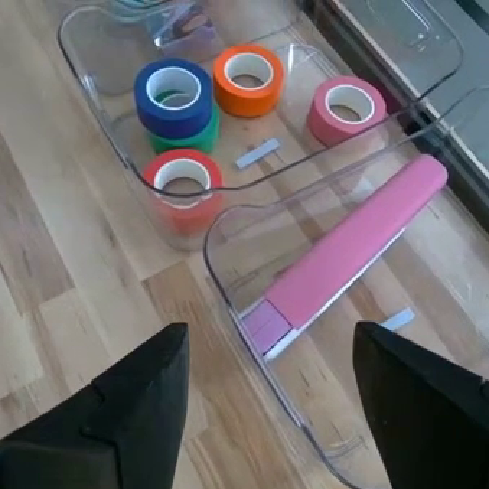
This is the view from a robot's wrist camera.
Query: From fingertips to the pink stapler @ 342,260, what's the distance? A rough figure will do.
Result: 203 millimetres.
